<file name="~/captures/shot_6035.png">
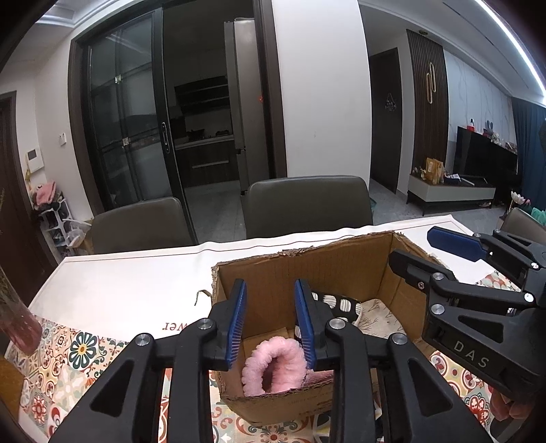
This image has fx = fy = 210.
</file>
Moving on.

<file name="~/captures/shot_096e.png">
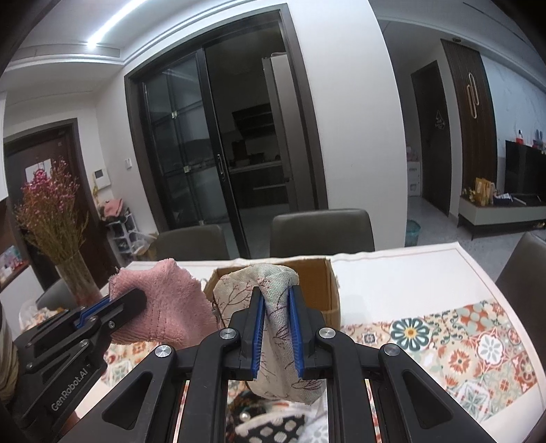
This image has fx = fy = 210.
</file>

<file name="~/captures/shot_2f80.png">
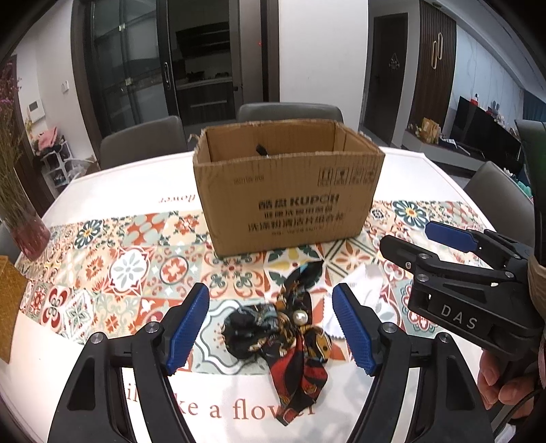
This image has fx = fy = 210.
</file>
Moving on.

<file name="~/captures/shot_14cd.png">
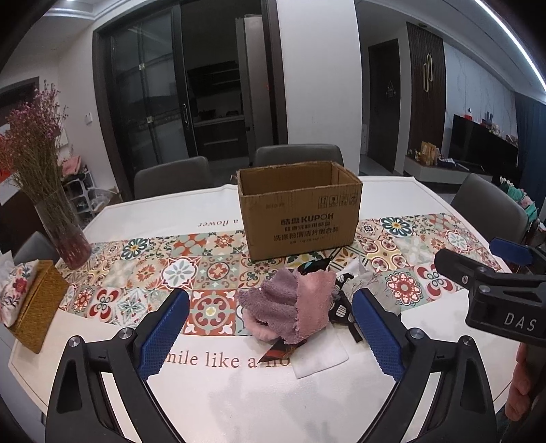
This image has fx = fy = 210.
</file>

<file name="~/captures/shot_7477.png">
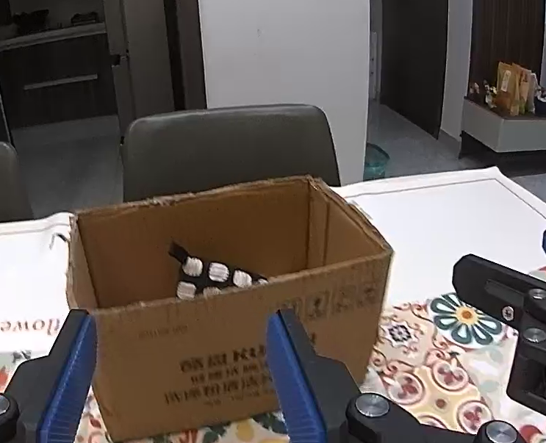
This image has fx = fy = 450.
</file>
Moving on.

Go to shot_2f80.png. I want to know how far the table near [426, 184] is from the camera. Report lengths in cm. The table near [426, 184] sits about 46.5 centimeters away.
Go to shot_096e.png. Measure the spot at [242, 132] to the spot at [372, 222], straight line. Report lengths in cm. Around 290.0 centimeters.
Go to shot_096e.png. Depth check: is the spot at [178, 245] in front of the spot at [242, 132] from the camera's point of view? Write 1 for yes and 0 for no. 1
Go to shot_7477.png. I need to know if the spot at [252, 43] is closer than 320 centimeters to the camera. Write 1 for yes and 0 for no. 1
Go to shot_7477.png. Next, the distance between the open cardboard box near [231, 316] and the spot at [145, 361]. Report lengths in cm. Close to 6.7 centimeters.
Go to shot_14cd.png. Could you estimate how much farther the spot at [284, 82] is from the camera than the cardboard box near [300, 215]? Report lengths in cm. Estimated 81.2 centimeters.
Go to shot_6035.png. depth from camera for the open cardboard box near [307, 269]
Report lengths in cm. Looks like 23.6 centimeters.
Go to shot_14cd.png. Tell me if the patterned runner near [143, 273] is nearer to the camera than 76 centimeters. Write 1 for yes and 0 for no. 1
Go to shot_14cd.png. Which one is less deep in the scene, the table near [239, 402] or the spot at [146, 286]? The nearer one is the table near [239, 402].
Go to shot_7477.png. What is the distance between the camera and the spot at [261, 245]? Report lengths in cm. Roughly 45.4 centimeters.
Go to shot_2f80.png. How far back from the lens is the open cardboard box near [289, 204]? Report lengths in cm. The open cardboard box near [289, 204] sits about 25.3 centimeters away.
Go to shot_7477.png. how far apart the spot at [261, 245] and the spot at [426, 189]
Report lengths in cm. It's about 41.7 centimeters.
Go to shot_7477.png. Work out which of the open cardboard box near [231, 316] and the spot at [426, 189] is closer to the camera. I'd say the open cardboard box near [231, 316].
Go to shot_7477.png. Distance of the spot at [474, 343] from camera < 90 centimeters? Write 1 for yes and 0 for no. 1
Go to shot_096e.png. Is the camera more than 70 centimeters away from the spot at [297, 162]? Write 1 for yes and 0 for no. 1
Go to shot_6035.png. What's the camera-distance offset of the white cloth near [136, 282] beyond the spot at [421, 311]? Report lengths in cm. Around 21.1 centimeters, I think.
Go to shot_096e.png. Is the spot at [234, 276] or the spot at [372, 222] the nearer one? The closer one is the spot at [234, 276].
